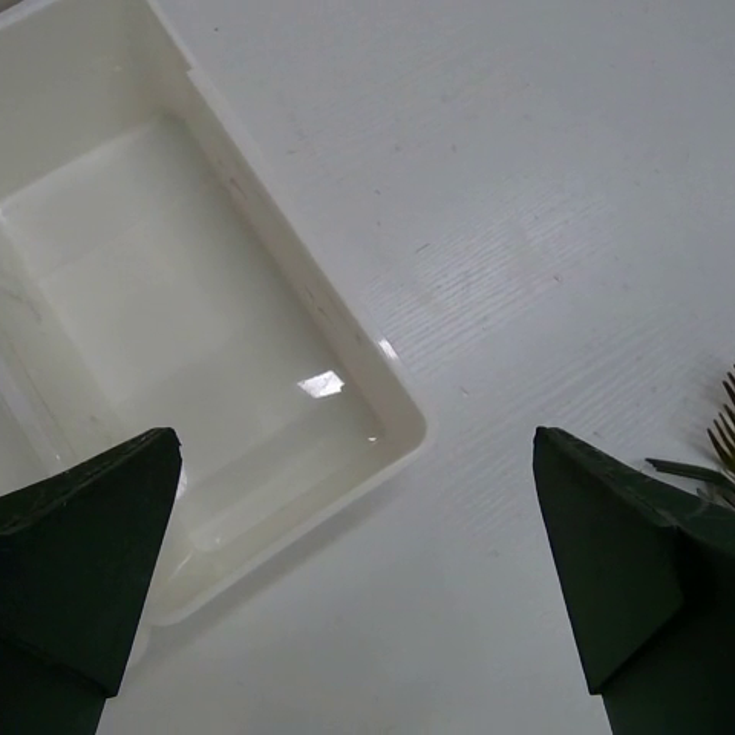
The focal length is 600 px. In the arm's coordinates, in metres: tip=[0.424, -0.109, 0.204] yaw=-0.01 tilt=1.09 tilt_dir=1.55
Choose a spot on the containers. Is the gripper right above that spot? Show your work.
Containers: pixel (143, 293)
Spot straight below the gripper: (358, 472)
Error right in the image ≈ -0.123 m
Error up in the image ≈ 0.100 m
Image right, in the arm's axes = (cos(yaw), sin(yaw)) = (cos(-0.01), sin(-0.01)) = (1.000, -0.010)
Image up, in the arm's axes = (-sin(yaw), cos(yaw)) = (0.010, 1.000)
Move = error right · image right + error up · image up = -0.123 · (1.000, -0.010) + 0.100 · (0.010, 1.000) = (-0.122, 0.101) m
Goal = tip + move = (0.424, -0.109) + (-0.122, 0.101) = (0.302, -0.008) m
Distance to move = √((-0.122)² + 0.101²) = 0.158 m
Lined up (within 0.02 m)? 0.158 ≥ 0.02, so no
